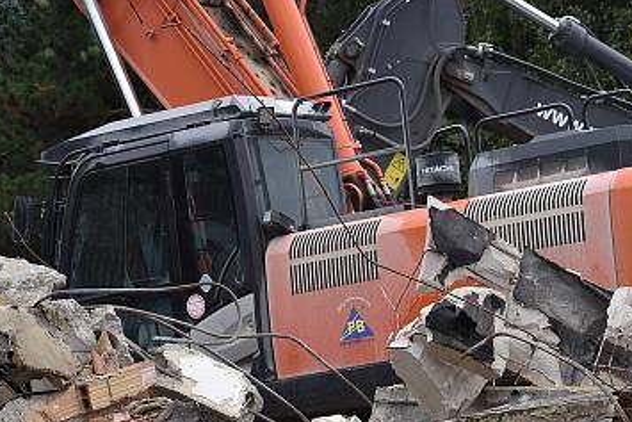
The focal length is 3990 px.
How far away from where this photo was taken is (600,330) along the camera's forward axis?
1942cm

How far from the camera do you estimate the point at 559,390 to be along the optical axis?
665 inches

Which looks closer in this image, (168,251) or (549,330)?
(549,330)

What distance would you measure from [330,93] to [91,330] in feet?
9.88

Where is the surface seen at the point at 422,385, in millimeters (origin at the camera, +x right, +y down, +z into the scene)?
(480, 783, 17933)

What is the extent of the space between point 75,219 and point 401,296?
11.8ft

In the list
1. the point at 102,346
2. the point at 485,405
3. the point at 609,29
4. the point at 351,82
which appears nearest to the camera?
the point at 485,405

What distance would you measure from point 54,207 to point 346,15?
104 ft

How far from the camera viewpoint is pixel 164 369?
2072 cm

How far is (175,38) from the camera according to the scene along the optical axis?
2711cm

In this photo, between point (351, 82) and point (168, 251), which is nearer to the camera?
point (168, 251)

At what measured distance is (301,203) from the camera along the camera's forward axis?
936 inches

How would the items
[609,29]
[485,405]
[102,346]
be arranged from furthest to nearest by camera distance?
[609,29] → [102,346] → [485,405]

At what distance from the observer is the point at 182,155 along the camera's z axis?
2368 centimetres

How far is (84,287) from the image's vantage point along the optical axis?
24671mm

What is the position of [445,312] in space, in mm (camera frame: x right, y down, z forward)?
(579, 452, 17802)

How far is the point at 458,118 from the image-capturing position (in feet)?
98.8

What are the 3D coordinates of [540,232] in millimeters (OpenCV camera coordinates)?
(1226, 117, 21820)

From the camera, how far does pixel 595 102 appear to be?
1086 inches

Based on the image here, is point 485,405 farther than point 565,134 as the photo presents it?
No

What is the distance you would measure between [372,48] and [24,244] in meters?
4.74

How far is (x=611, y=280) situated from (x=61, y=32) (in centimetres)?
2990

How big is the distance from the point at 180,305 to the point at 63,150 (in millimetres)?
2011
